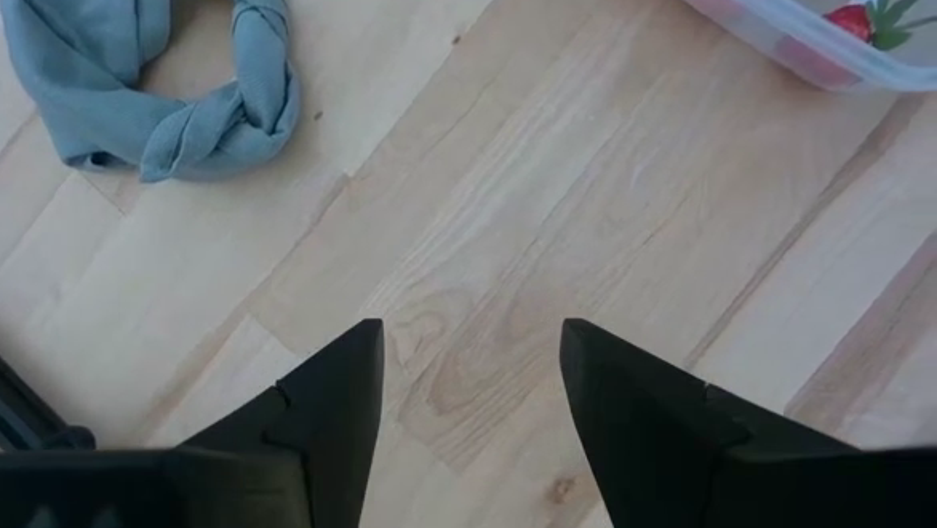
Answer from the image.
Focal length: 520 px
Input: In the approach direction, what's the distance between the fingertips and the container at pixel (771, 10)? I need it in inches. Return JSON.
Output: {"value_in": 5.1}
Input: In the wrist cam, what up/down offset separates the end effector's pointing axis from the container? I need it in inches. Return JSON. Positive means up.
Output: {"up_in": 3.1}
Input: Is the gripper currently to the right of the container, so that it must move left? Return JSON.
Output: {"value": false}
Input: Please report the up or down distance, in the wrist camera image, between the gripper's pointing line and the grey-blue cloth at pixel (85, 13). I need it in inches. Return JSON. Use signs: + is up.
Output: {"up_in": 3.3}
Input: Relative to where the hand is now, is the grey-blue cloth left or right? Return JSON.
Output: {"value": "left"}
